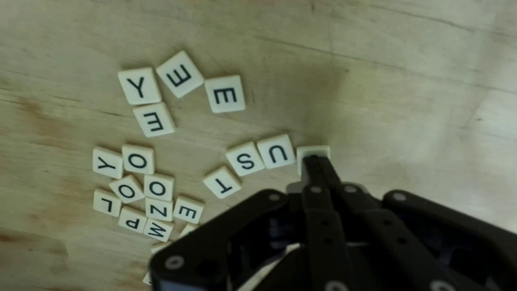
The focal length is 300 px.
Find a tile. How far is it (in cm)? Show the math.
Position in the image: (180, 75)
Edges: (169, 59), (191, 90)
Span in pixels = sqrt((191 - 169)**2 + (90 - 59)**2) = 38 px
Physical span ~ 1.9 cm
Depth = focal length * physical span / span in pixels = 300 * 1.9 / 38 = 15.0 cm
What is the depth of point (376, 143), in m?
0.165
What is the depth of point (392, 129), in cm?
16.0
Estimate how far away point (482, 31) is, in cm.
13.1
